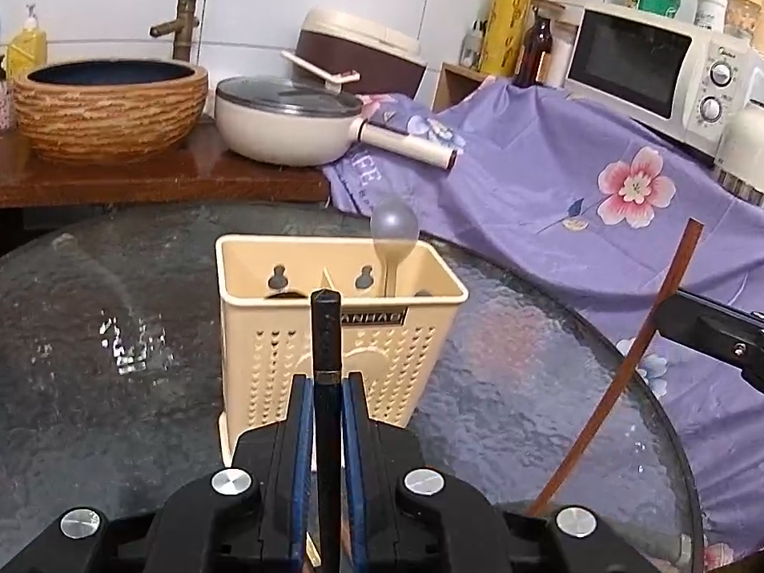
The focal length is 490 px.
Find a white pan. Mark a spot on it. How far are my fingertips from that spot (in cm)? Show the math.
Where the fingertips would meet: at (328, 388), depth ≈ 13.1 cm
White pan: at (279, 121), depth ≈ 80.7 cm
Ahead = object depth - fingertip depth = 80.7 - 13.1 = 67.6 cm
Right of the fingertips ≈ -8.4 cm
Down from the fingertips ≈ -27.1 cm
Distance = √(ahead² + right² + down²) = √(67.6² + (-8.4)² + (-27.1)²) = 73.3 cm
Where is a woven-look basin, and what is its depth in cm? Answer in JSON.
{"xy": [110, 110], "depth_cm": 70.3}
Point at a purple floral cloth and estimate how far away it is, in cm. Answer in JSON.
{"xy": [560, 190], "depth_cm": 90.4}
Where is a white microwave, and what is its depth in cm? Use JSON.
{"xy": [680, 78], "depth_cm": 73.7}
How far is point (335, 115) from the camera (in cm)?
83.3
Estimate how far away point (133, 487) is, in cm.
29.5
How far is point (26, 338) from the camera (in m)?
0.40
